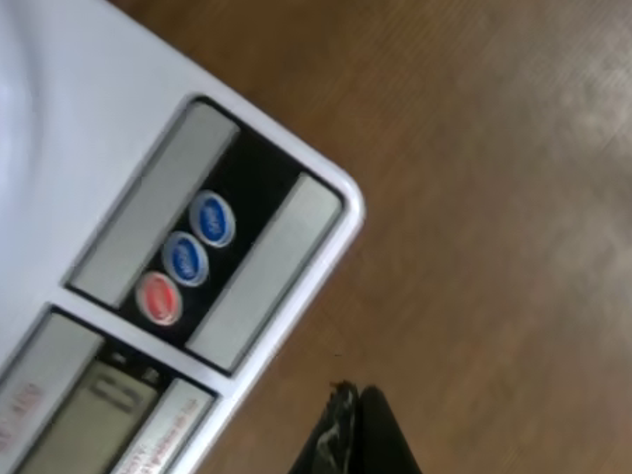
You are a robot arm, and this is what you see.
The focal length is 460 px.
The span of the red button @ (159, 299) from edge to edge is 1.6cm.
